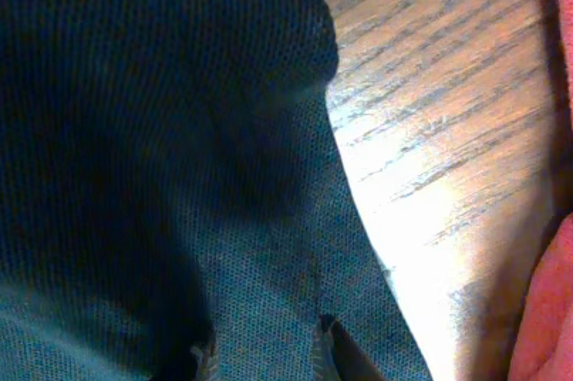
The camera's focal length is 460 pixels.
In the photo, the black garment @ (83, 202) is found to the left of the gripper.
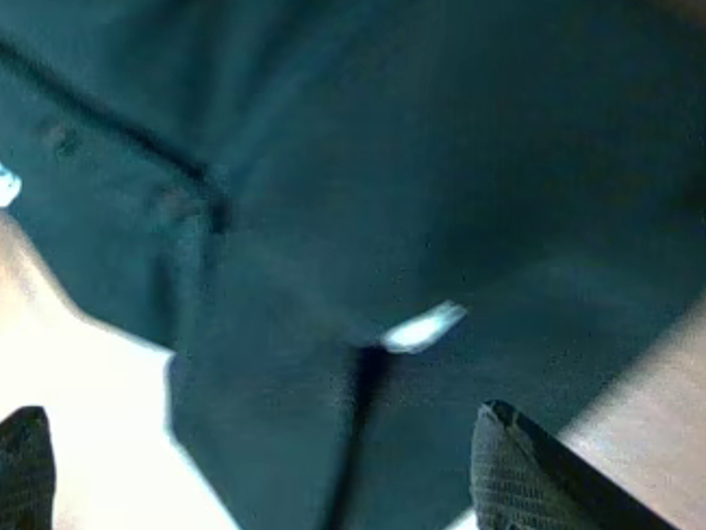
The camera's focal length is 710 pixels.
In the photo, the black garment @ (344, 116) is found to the right of the gripper.
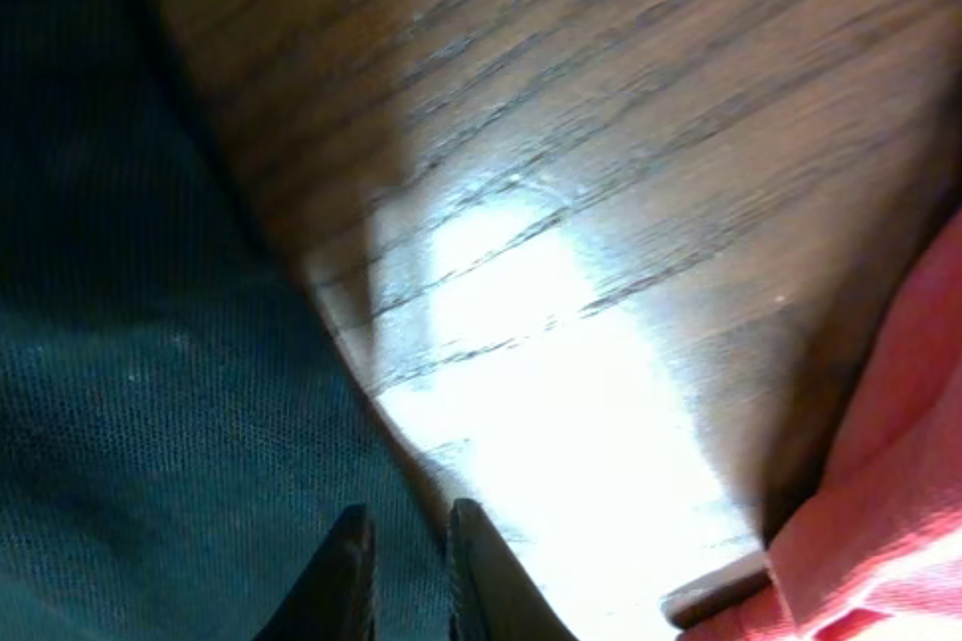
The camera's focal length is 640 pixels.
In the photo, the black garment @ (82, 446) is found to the left of the gripper.
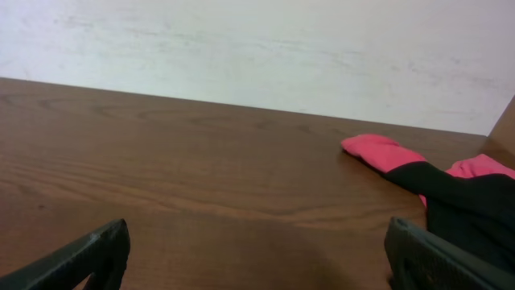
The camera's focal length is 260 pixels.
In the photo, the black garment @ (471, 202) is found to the right of the gripper.
